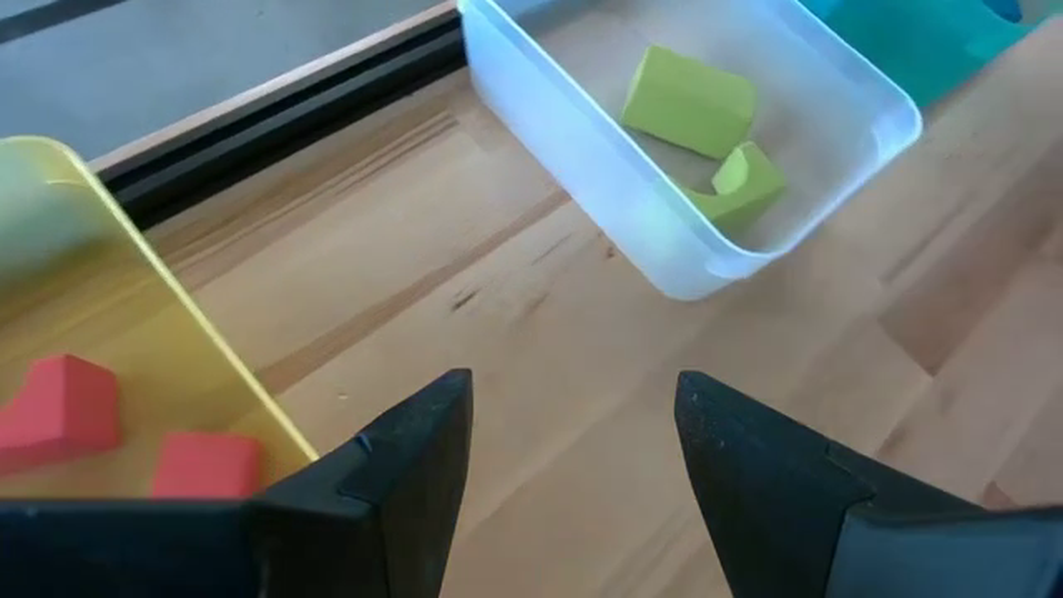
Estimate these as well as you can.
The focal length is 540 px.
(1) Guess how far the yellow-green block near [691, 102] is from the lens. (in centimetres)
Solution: approx. 26.4cm
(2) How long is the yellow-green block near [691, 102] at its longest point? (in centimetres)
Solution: approx. 6.1cm
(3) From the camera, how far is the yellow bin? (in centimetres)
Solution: approx. 21.3cm
